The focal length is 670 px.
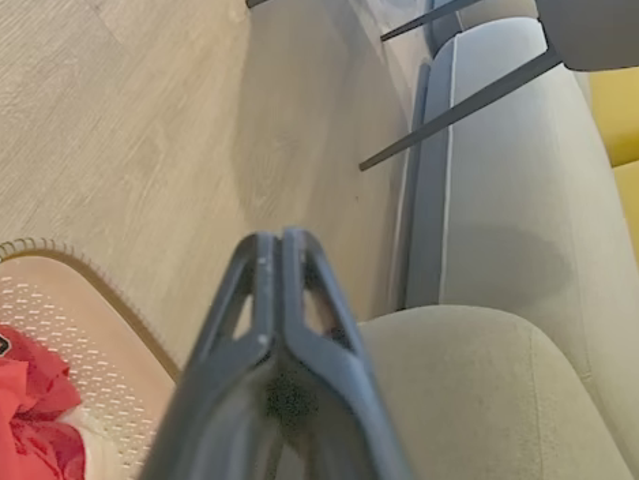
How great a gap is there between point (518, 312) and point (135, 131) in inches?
25.96

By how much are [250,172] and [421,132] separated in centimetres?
42.5

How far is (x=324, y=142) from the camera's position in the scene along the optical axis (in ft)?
3.86

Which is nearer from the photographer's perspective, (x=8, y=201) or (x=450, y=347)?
(x=8, y=201)

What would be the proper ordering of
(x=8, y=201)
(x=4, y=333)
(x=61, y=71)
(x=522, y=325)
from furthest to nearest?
1. (x=522, y=325)
2. (x=61, y=71)
3. (x=8, y=201)
4. (x=4, y=333)

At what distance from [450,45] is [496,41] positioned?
0.14 meters

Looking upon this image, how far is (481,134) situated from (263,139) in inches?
24.14

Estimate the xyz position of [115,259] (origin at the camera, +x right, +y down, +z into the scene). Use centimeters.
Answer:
(-21.4, 1.9, 69.3)

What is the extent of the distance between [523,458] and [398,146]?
730 millimetres

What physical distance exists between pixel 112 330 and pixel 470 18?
1.66 meters

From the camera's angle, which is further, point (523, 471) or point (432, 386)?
point (432, 386)

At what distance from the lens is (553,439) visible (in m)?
0.66

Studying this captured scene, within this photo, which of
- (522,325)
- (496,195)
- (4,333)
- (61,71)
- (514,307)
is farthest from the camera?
(496,195)

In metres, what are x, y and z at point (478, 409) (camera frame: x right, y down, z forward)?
(0.155, 0.163, 0.675)

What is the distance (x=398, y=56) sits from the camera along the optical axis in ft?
5.44

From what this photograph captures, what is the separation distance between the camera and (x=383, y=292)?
122.1 cm

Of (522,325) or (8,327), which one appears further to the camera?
(522,325)

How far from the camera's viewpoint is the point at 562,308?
105.2 cm

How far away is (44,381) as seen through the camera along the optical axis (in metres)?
0.50

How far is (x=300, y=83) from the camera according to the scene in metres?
1.16

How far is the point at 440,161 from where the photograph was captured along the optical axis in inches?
56.73

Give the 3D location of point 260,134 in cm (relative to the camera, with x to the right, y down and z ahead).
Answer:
(-9.1, -16.4, 100.3)

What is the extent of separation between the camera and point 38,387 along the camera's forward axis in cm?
50.0
